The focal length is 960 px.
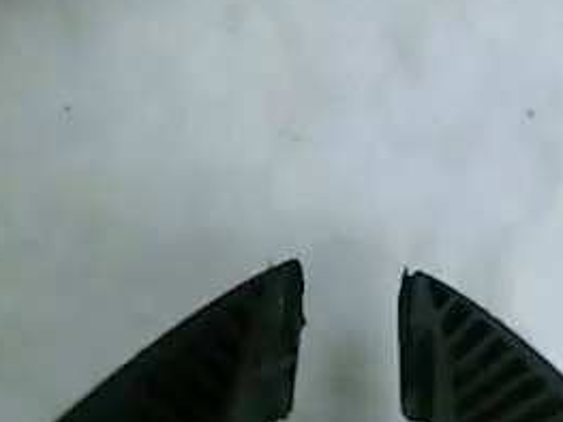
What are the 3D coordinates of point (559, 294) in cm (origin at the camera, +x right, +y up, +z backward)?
(4.7, -1.4, -16.1)

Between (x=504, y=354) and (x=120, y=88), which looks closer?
(x=504, y=354)

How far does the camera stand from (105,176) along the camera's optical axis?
0.176 m

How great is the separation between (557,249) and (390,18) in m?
0.050

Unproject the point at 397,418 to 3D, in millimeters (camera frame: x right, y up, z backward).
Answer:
(20, -35, -164)

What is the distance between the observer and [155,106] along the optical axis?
17.5 cm

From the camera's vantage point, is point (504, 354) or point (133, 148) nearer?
point (504, 354)

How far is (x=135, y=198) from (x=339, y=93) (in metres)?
0.041

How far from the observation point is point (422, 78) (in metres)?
0.168

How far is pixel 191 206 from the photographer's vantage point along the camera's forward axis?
173 millimetres

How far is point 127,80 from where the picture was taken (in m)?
0.177

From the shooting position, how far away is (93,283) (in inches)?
6.87

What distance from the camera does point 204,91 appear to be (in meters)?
0.174

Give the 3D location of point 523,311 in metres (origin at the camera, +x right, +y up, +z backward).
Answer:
(0.041, -0.017, -0.162)

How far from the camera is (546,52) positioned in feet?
0.541

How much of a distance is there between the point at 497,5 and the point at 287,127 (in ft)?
0.141

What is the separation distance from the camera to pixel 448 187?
166 mm

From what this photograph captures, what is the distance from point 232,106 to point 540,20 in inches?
2.23

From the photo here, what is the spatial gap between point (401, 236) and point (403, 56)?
0.105 feet
